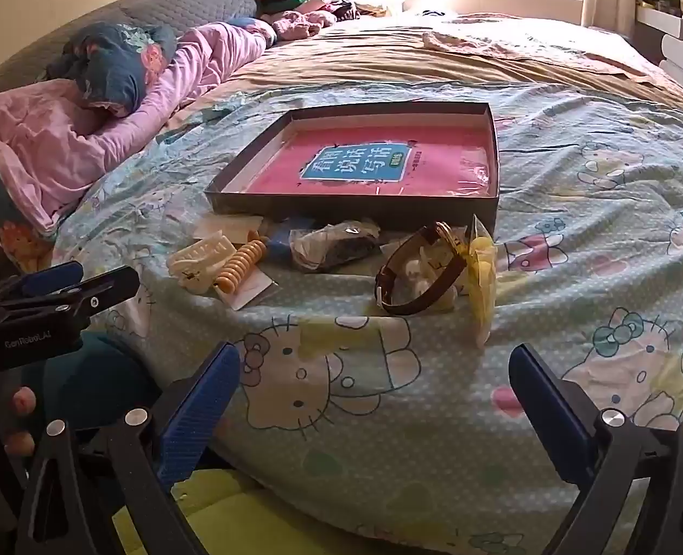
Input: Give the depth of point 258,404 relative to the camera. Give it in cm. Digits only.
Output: 22.7
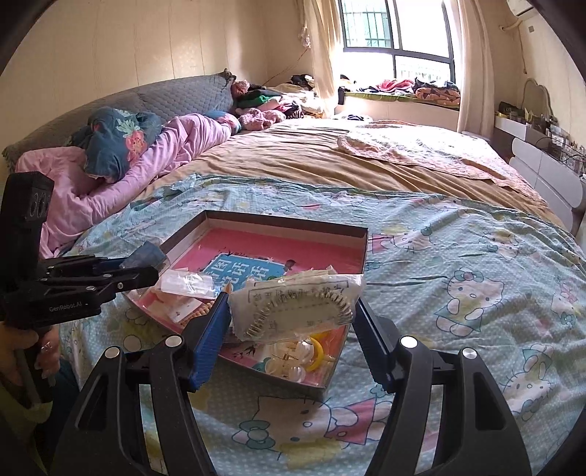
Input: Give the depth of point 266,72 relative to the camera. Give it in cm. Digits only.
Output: 239.4
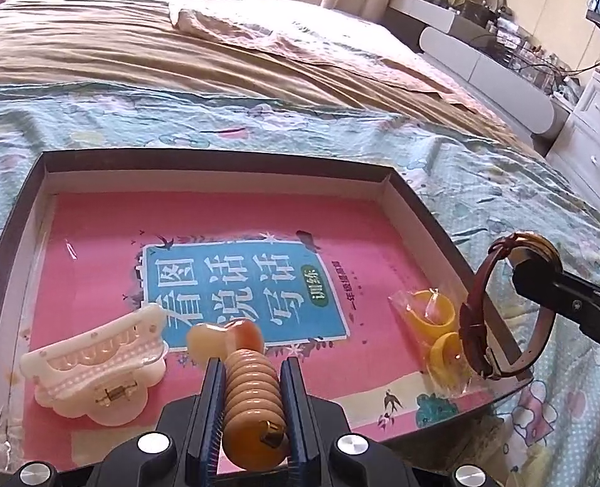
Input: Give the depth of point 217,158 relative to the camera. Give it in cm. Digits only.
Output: 29.2
